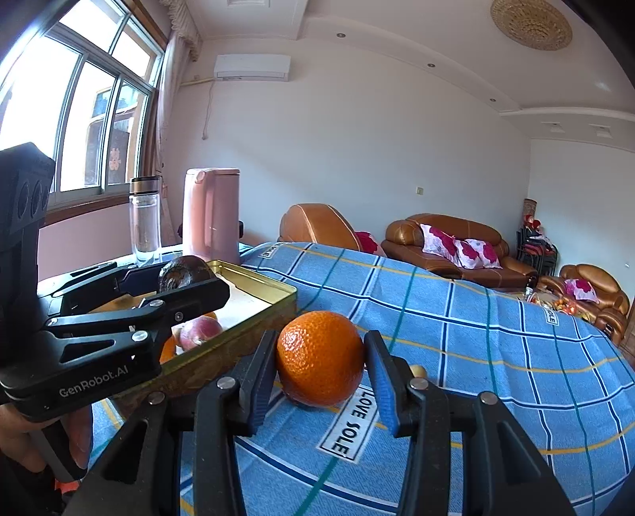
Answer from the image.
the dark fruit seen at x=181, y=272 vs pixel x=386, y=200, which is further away Pixel x=386, y=200, by depth.
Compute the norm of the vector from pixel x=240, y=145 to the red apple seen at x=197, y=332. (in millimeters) The distance is about 2470mm.
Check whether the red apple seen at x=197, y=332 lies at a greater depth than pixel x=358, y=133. no
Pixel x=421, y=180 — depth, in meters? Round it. 2.64m.
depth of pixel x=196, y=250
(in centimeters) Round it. I'd say 41cm.
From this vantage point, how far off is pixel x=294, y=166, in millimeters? The depth is 2350mm.
